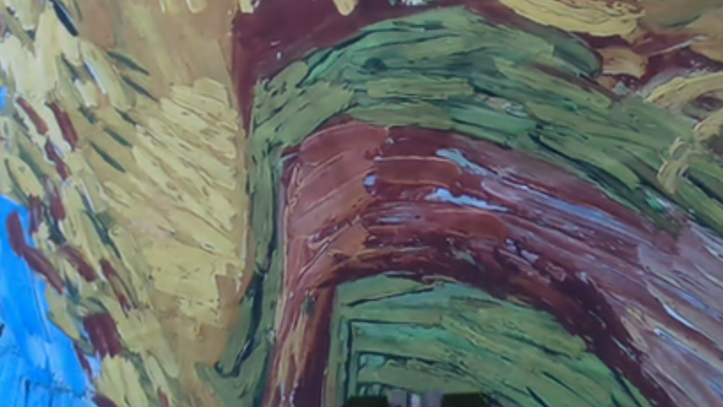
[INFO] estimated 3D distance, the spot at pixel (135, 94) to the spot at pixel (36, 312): 12.3 centimeters
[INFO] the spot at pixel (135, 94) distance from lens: 42.7 centimeters
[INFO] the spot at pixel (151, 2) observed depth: 42.6 centimeters
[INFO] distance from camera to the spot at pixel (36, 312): 43.1 centimeters
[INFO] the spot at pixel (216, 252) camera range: 42.6 centimeters
